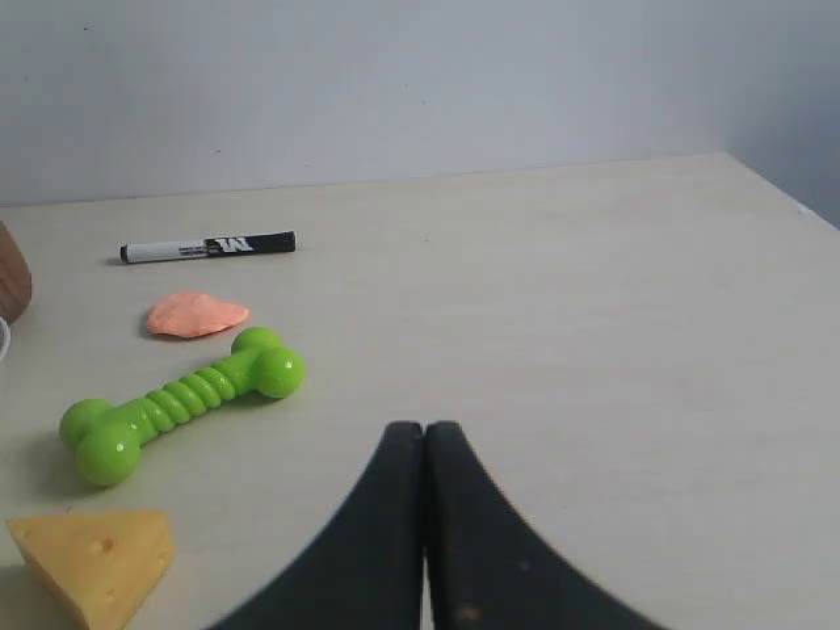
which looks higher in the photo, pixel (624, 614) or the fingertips The fingertips
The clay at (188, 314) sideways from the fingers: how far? Left by 16.4 cm
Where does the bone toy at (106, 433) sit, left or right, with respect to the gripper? Left
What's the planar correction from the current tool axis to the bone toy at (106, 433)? Left by 16.4 cm, then down by 11.9 cm
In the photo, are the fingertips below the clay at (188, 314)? Yes
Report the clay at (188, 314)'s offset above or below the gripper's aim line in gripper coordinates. Down by 10.8 cm
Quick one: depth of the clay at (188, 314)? ~47.1 cm
